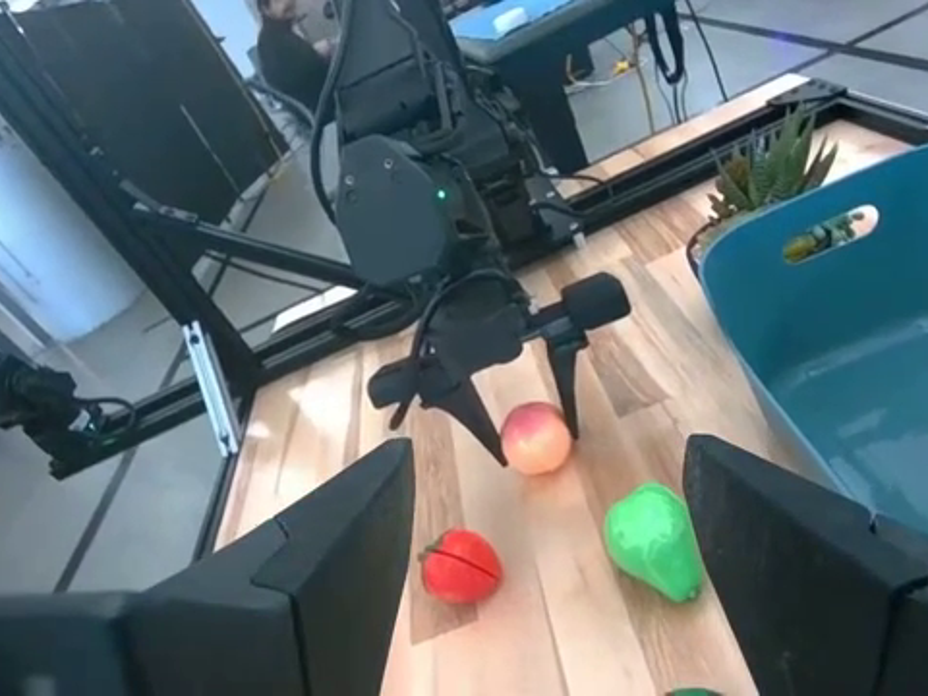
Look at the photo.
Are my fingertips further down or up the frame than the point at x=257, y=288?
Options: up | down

down

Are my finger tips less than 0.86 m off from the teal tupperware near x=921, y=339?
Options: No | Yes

Yes

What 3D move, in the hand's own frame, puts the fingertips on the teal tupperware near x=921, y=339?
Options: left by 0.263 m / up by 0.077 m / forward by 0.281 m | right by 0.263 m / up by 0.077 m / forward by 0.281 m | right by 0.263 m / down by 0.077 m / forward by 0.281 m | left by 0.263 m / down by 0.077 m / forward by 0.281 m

right by 0.263 m / down by 0.077 m / forward by 0.281 m

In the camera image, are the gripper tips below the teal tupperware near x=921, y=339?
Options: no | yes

yes

